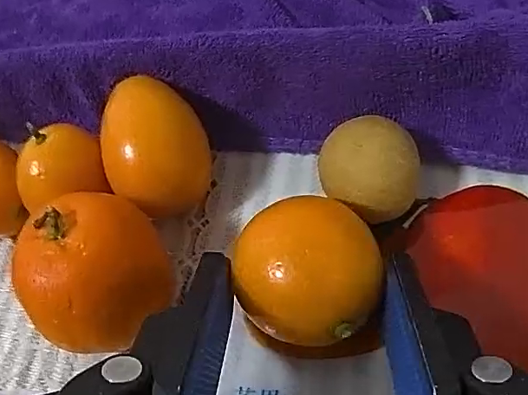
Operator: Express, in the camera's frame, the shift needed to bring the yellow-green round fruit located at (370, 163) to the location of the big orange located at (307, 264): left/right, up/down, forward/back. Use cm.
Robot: 1.5 cm left / 1.9 cm down / 2.2 cm back
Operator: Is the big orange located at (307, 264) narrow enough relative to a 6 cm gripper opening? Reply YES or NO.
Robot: YES
